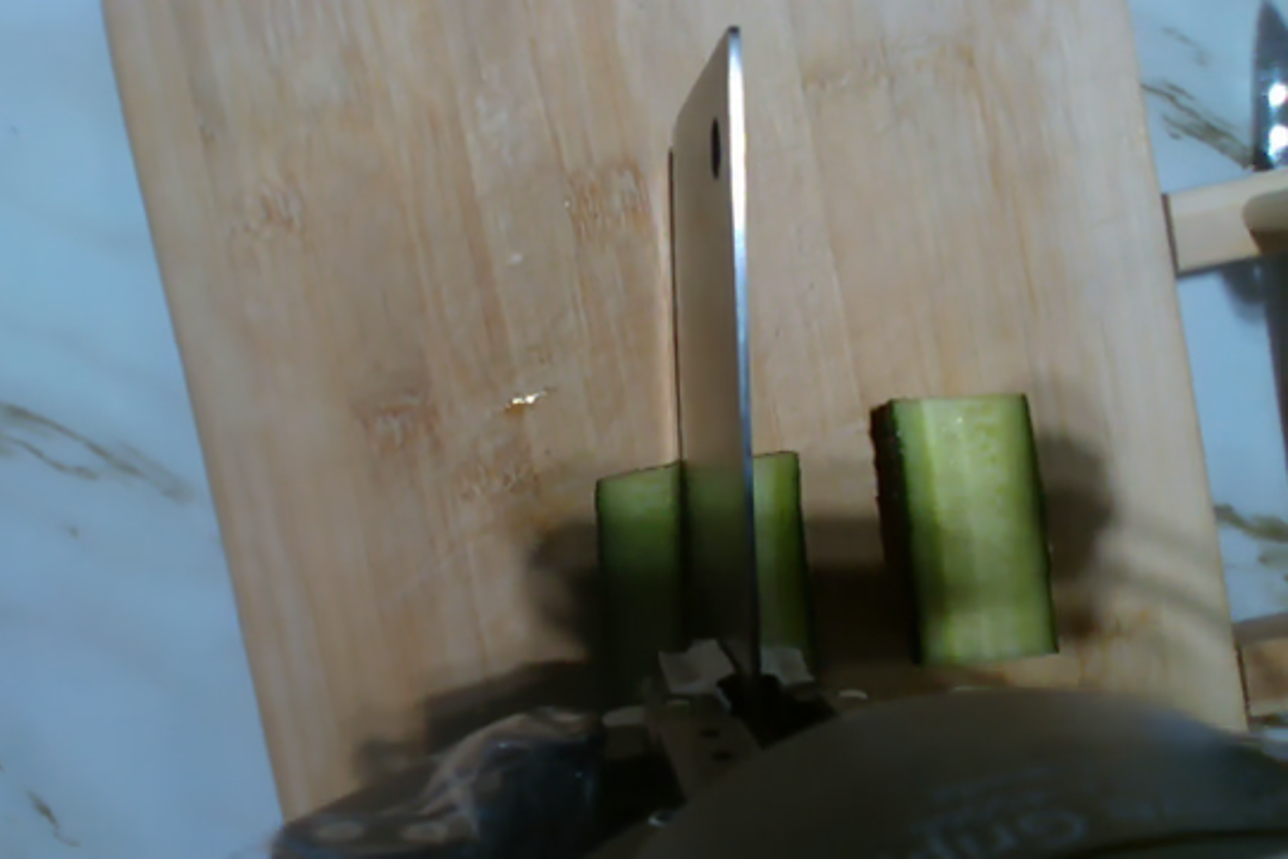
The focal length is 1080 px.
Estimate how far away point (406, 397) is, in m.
0.259
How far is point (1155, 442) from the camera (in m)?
0.258
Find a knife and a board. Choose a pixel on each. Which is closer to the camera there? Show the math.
Knife: at (714, 359), depth ≈ 18.1 cm
Board: at (406, 359), depth ≈ 25.8 cm
Compare the depths: 18.1 < 25.8
Answer: knife
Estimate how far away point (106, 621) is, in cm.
28.0
